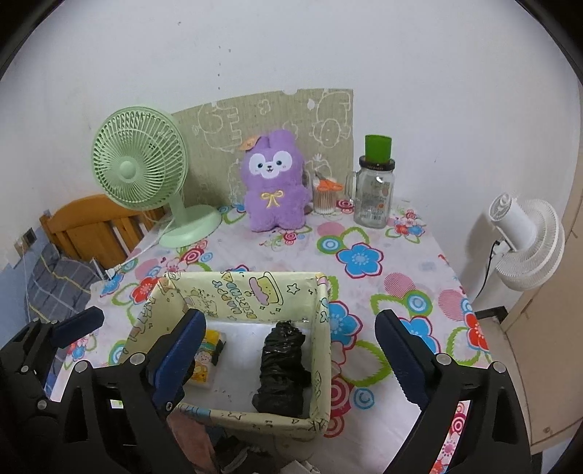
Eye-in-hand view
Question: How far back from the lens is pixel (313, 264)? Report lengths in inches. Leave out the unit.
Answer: 14.9

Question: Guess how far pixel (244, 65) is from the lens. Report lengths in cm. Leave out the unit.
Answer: 36.6

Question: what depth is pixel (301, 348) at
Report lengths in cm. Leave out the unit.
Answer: 23.0

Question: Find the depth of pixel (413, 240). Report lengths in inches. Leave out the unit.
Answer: 15.8

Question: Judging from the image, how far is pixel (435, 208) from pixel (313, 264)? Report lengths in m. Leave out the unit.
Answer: 0.439

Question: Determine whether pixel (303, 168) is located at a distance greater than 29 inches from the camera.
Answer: no

